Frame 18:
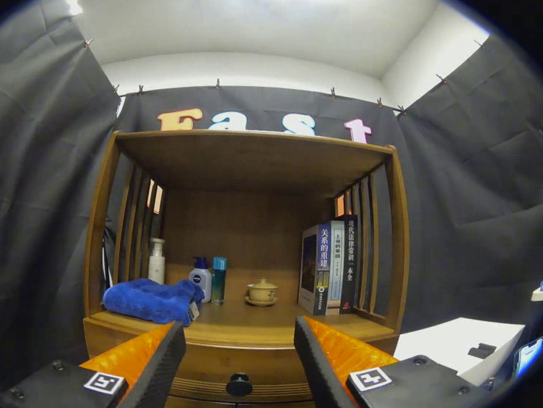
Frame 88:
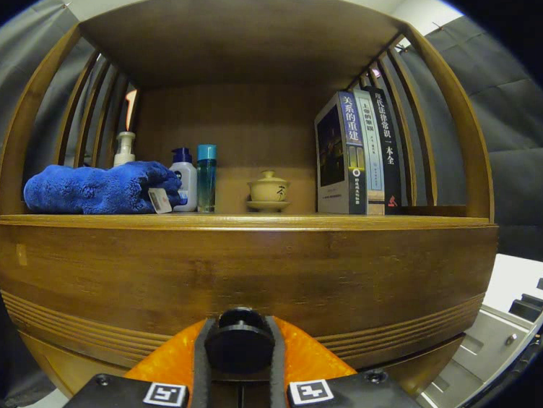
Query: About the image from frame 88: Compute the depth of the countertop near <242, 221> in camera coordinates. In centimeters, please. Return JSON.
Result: {"result_cm": 16.1}
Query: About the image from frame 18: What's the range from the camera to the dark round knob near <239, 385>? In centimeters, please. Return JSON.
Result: {"result_cm": 25.0}
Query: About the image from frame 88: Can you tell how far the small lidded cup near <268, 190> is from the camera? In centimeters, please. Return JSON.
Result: {"result_cm": 44.0}
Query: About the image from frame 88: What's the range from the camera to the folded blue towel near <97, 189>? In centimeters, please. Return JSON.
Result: {"result_cm": 18.6}
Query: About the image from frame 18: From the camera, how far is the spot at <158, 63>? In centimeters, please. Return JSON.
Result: {"result_cm": 166.5}
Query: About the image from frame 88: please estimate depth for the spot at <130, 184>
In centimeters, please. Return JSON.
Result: {"result_cm": 19.2}
